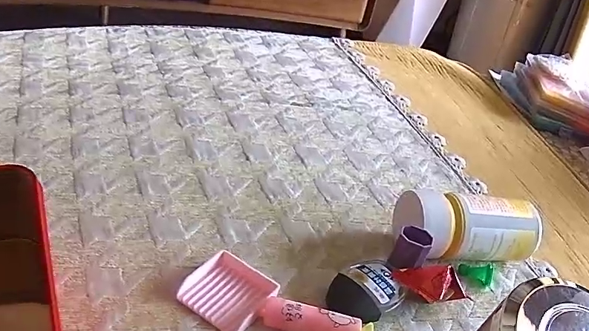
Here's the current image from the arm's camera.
Query: To get to the quilted cloth near [171, 147], does the pink ribbed tray near [224, 291] need to travel up or down in the frame?
Result: up
Query: Is the pink ribbed tray near [224, 291] skinnier than 9 centimeters? Write 1 for yes and 0 for no.
Result: 1
